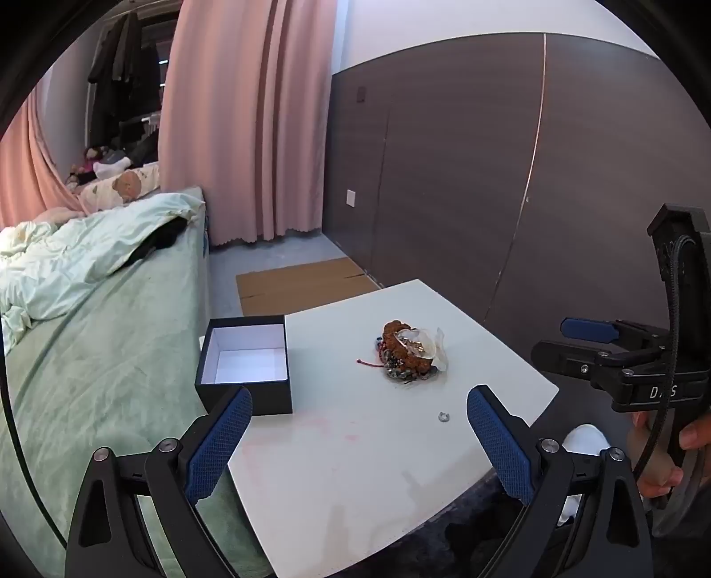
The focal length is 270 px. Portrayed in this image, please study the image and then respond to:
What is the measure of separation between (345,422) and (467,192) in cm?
78.4

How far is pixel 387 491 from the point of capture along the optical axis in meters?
0.223

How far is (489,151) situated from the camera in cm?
64.4

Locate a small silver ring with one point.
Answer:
(443,417)

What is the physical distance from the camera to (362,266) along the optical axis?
4.917 ft

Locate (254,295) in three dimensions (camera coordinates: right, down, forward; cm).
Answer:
(-49.0, -6.6, 123.5)

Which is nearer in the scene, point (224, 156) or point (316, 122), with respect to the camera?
point (224, 156)

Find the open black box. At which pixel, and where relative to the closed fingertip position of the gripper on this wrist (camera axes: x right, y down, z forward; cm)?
[245,360], offset (-15.2, 3.5, 21.3)

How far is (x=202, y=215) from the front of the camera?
100.5cm

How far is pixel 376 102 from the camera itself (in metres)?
1.028

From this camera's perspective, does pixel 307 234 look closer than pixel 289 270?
No

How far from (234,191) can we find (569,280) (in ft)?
5.441

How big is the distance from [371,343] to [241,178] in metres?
1.442

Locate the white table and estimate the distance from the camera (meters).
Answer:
(356, 489), 0.223 meters

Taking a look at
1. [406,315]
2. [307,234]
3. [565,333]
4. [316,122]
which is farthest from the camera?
[307,234]

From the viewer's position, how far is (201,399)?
24.5 cm

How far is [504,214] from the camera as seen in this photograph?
674 mm

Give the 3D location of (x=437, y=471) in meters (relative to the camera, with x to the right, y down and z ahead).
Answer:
(0.084, 0.169, 0.242)

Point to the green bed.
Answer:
[111, 356]

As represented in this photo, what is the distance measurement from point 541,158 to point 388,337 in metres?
0.630

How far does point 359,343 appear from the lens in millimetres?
400
